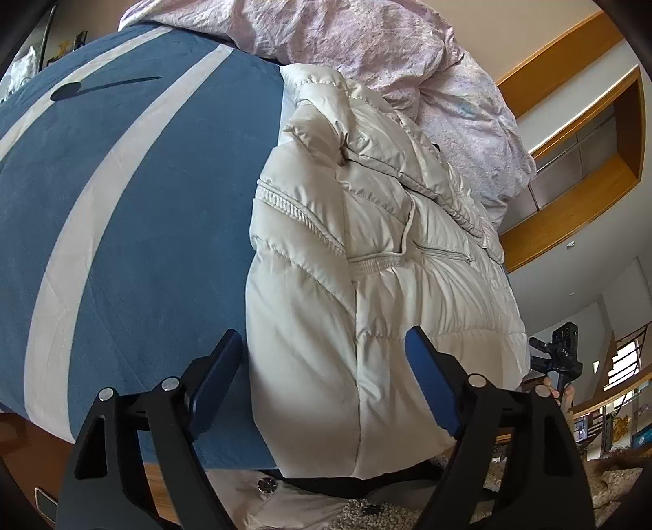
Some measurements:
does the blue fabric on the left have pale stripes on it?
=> Yes, it has wide pale stripes running across it.
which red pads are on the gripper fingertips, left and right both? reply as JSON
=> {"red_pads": false, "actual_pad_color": "dark blue", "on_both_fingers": true}
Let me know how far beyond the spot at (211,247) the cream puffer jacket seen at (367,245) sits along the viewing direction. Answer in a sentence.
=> The distance from the camera to the cream puffer jacket seen at (367,245) exceeds that to the spot at (211,247) by 2.9 centimeters.
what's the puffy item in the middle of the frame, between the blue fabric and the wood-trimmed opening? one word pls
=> Jacket
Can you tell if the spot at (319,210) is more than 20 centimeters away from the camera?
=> nope
